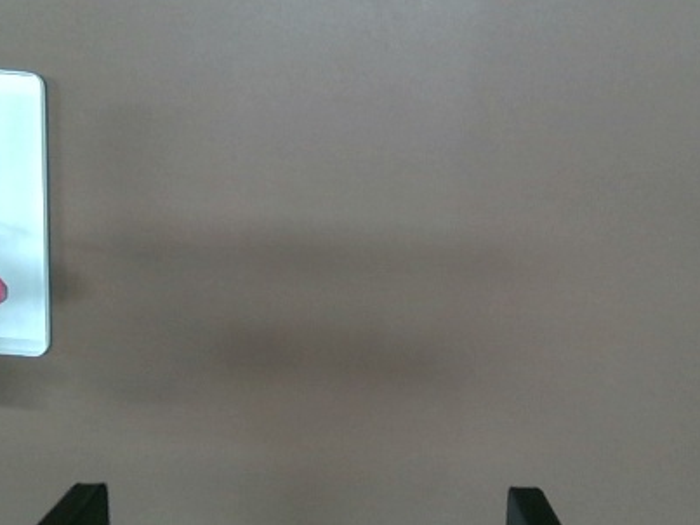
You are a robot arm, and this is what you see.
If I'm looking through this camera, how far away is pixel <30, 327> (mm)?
approximately 585 mm
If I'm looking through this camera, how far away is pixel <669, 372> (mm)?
approximately 606 mm
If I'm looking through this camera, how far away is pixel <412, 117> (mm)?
approximately 547 mm
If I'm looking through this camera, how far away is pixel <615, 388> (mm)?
approximately 610 mm
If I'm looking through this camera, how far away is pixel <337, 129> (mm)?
approximately 549 mm
